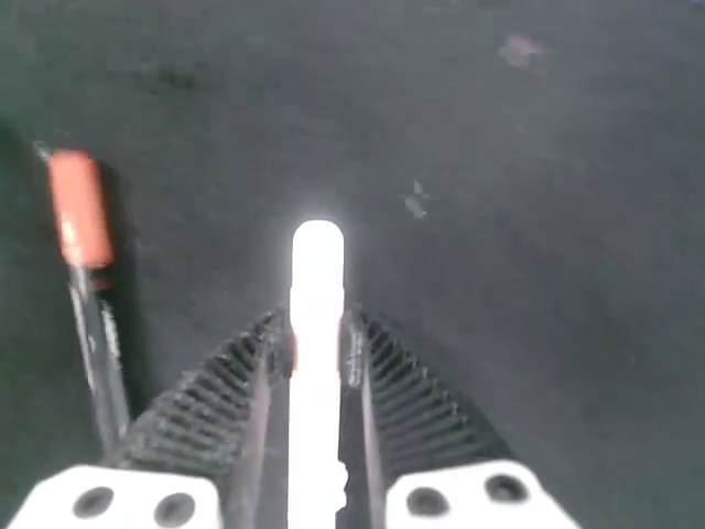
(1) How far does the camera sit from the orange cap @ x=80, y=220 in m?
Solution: The orange cap @ x=80, y=220 sits about 0.115m away.
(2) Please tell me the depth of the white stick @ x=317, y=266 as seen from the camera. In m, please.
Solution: It's about 0.123m away.
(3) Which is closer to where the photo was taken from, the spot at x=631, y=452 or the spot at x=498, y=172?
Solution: Looks like the spot at x=498, y=172.
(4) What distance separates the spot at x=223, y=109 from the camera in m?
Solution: Roughly 0.116m.
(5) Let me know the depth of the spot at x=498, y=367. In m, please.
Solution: 0.135m or so.
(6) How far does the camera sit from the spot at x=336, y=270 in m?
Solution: 0.124m from the camera.
